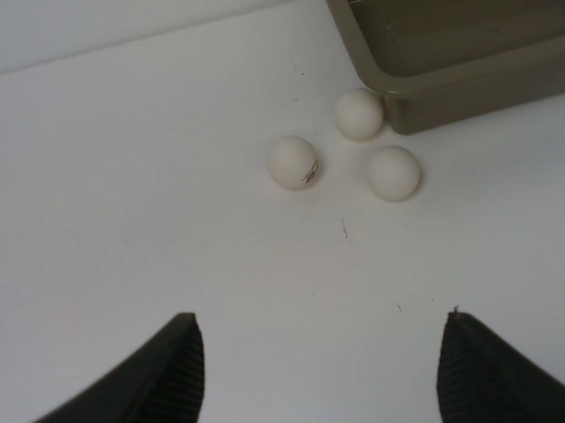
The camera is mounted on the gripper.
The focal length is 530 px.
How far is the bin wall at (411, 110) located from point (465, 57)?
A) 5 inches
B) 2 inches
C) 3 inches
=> A
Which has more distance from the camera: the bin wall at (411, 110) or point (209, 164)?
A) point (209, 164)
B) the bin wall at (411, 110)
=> A
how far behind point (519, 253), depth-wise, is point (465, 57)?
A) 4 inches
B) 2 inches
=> A
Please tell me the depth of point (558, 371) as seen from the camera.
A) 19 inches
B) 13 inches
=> B
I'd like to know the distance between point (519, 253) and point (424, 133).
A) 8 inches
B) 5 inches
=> B
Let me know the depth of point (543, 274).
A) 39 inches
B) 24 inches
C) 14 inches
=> C
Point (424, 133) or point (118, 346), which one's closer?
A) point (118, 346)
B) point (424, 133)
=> A
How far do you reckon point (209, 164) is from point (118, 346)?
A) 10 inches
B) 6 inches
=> B
